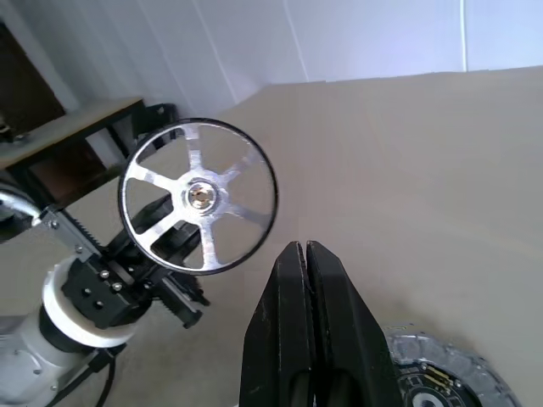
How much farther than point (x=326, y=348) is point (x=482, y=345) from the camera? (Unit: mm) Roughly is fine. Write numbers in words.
one hundred fifty-five millimetres
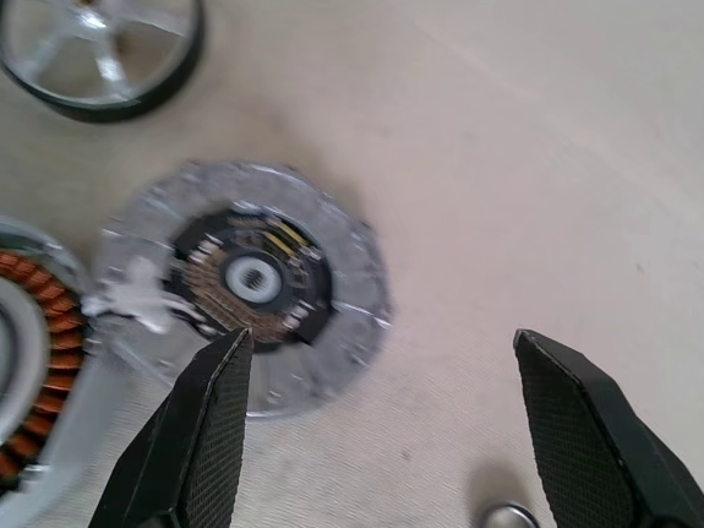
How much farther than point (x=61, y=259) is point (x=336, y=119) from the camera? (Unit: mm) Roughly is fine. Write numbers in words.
fifty-six millimetres
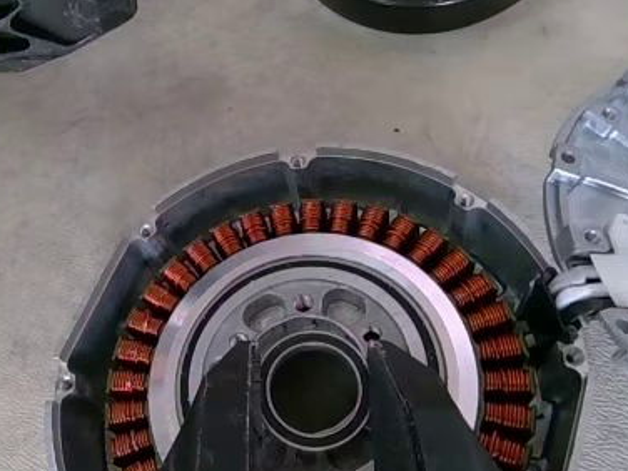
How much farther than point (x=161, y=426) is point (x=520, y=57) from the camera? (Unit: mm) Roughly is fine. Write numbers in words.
sixty-six millimetres
